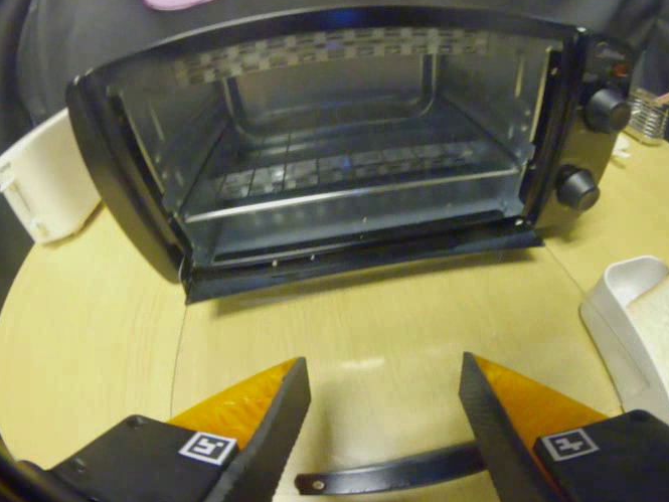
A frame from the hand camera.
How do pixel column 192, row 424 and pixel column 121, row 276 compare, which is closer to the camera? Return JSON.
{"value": "pixel column 192, row 424"}

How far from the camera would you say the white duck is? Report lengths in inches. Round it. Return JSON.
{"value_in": null}

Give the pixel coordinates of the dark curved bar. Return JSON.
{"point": [395, 471]}

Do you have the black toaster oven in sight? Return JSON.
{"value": true}

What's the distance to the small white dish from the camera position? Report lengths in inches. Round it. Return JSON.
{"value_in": 5}

